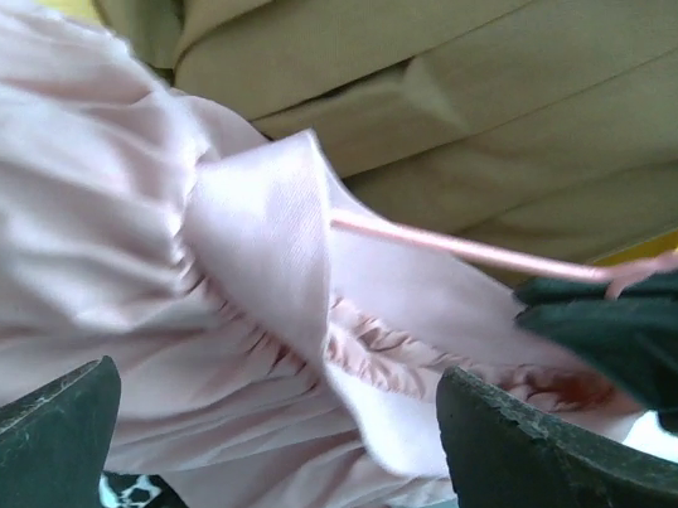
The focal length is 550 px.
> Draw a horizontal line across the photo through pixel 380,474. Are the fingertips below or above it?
above
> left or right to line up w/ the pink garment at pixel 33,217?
left
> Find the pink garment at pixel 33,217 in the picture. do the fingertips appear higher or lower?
lower
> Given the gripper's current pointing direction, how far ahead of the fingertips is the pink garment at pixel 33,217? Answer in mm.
43
